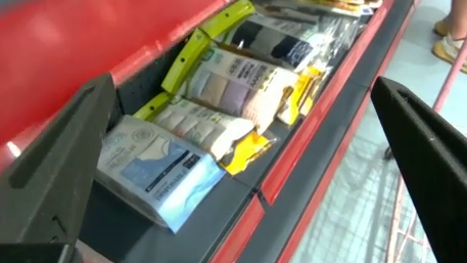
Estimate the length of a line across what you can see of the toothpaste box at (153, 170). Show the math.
Real size ≈ 12.5 cm
Opposite edges: (130, 205), (177, 137)
Apparent size = √((177 − 130)² + (205 − 137)²) = 83 px
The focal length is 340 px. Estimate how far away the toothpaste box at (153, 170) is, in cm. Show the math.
Distance = focal length × real size / apparent size = 340 × 12.5 / 83 = 51.2 cm
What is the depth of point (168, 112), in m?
0.617
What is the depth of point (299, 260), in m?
0.945
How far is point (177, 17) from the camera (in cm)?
15.9
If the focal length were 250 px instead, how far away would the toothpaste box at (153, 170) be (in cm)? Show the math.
Distance = focal length × real size / apparent size = 250 × 12.5 / 83 = 37.7 cm
